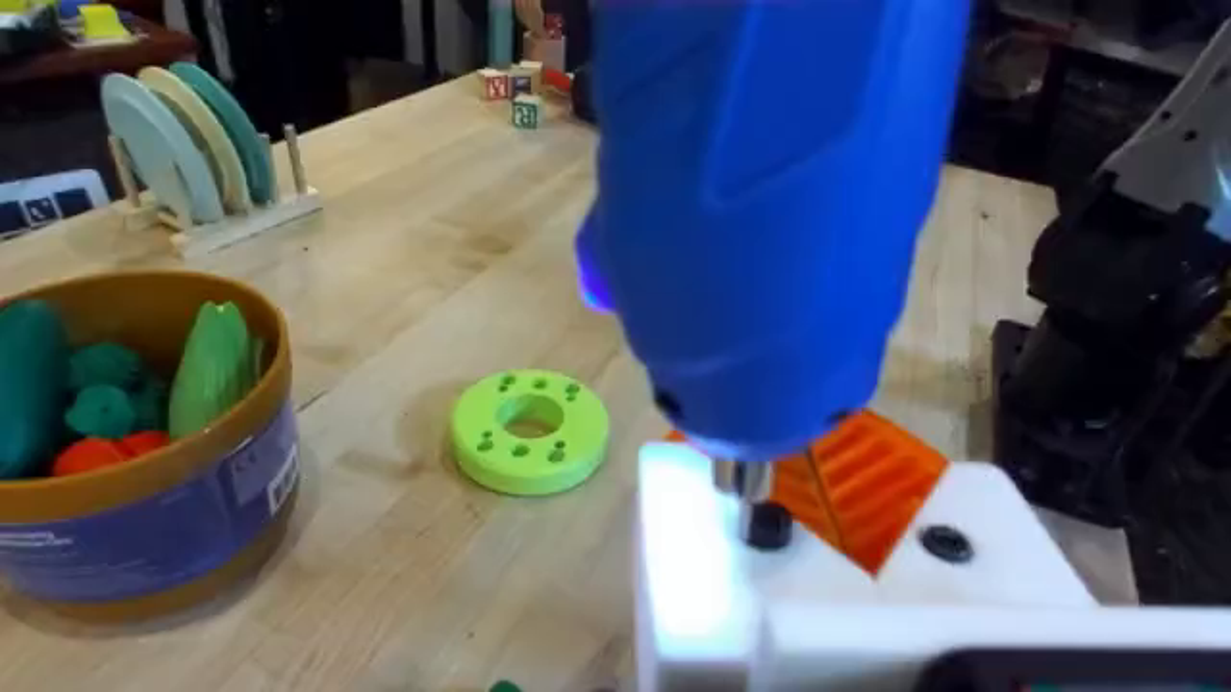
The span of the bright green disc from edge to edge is three inches.
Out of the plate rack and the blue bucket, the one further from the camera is the plate rack.
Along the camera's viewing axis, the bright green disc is sixteen inches out.
